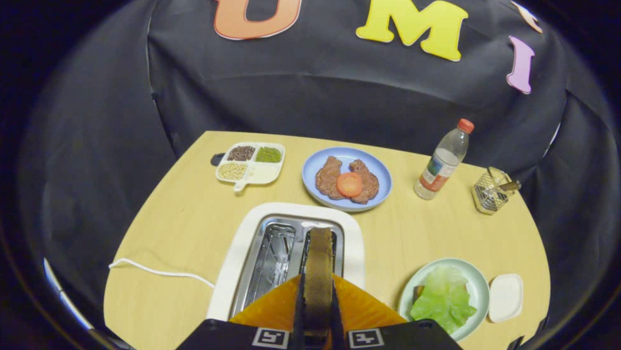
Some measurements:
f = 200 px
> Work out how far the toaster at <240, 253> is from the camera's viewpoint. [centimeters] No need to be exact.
15 cm
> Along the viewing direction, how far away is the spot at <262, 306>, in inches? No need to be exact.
3 in
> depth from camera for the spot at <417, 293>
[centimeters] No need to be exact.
23 cm
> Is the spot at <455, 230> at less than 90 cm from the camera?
yes
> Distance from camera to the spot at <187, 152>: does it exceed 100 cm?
no
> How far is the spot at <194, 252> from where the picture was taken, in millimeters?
285 mm
